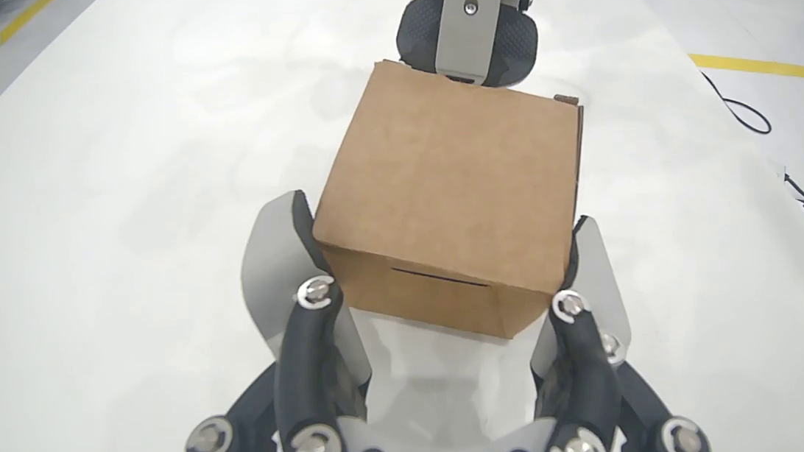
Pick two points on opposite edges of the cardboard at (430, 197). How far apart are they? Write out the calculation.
Actual size ≈ 7.9 cm
Edges: (330, 174), (570, 230)
Size in the image = sqrt((570 - 330)^2 + (230 - 174)^2) = 246 px
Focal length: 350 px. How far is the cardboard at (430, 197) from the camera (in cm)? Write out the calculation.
Depth = focal length * actual size / size in the image = 350 * 7.9 / 246 = 11.2 cm
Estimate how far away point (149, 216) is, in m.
0.190
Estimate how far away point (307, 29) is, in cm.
31.0
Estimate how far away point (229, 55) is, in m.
0.279
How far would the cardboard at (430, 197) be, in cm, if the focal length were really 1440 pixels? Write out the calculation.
Depth = focal length * actual size / size in the image = 1440 * 7.9 / 246 = 46.2 cm
